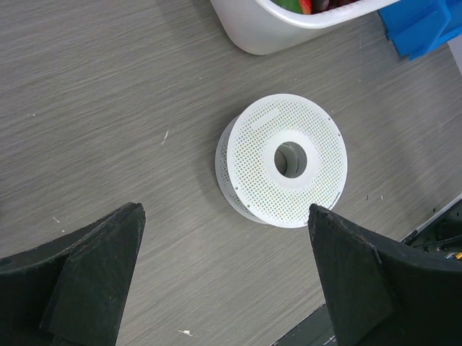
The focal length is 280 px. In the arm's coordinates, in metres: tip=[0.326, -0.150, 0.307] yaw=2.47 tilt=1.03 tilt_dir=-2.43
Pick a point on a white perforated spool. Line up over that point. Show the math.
White perforated spool: at (253, 166)
Going straight down, the gripper lands at: (171, 210)
Gap right in the picture ≈ 0.104 m
Gap up in the picture ≈ 0.060 m
Picture right, in the arm's axes = (cos(yaw), sin(yaw)) = (cos(2.47), sin(2.47)) = (-0.783, 0.622)
Picture up, in the arm's axes = (-sin(yaw), cos(yaw)) = (-0.622, -0.783)
Move = gap right × picture right + gap up × picture up = 0.104 × (-0.783, 0.622) + 0.060 × (-0.622, -0.783) = (-0.119, 0.018) m
Target = tip + move = (0.326, -0.150) + (-0.119, 0.018) = (0.207, -0.132) m
Distance to move = √((-0.119)² + 0.018²) = 0.120 m
Already lined up (within 0.02 m)? 0.120 ≥ 0.02, so no
